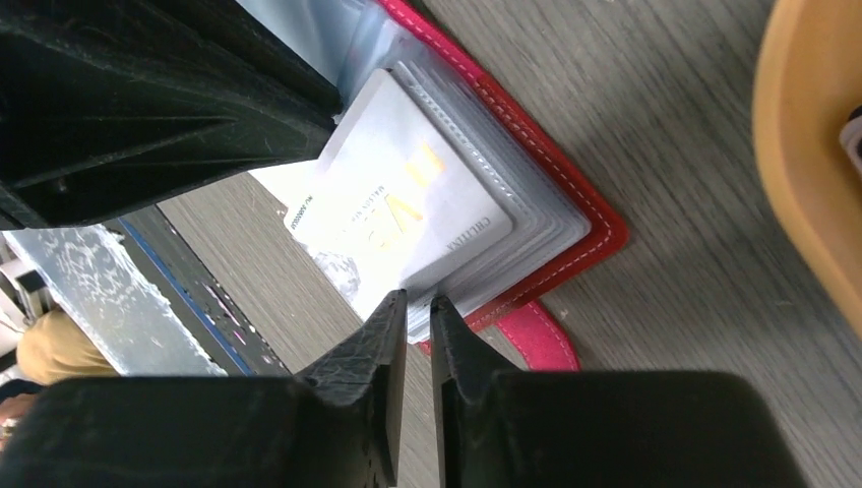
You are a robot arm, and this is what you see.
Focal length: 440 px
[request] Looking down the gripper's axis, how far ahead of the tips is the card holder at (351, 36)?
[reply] about 47mm
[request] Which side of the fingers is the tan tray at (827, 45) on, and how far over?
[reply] 70mm to the right
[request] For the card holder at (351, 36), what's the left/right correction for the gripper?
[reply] 18mm to the left
